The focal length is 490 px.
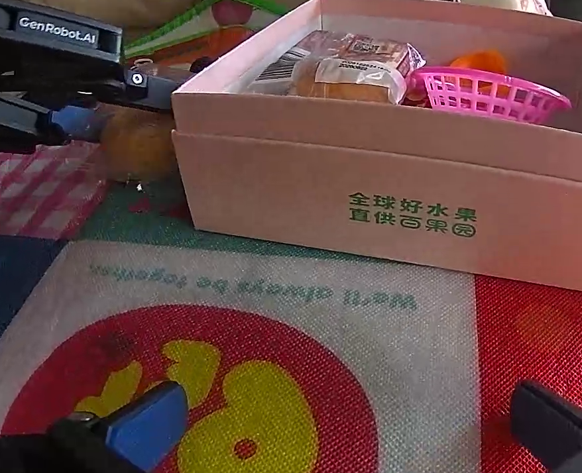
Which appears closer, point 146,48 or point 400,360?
point 400,360

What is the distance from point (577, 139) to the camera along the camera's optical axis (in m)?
0.143

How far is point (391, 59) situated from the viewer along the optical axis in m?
0.235

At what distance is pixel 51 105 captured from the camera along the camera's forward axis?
0.807 ft

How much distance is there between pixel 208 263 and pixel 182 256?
14 millimetres

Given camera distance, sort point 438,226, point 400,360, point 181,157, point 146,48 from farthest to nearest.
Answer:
point 146,48 > point 181,157 > point 438,226 > point 400,360

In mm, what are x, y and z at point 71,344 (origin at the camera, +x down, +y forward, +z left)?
(42, 183, 90)

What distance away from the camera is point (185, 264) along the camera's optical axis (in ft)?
0.704

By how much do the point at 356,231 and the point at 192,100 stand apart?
8.5 centimetres

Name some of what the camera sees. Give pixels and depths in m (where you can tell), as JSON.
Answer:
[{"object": "orange toy", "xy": [476, 62]}, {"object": "colourful play mat", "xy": [274, 352], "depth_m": 0.172}, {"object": "pink plastic mesh basket", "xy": [486, 95]}, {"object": "open pink cardboard box", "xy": [427, 193], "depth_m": 0.175}]

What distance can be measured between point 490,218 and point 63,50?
175 millimetres

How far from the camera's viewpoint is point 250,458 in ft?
0.458

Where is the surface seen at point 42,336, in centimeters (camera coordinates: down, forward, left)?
(4.0, 18.8, 10.7)

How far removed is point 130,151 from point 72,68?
0.069 metres

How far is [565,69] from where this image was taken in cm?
29.2

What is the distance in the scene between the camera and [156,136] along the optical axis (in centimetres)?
24.2

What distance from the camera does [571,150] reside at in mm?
146

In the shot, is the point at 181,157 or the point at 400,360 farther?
the point at 181,157
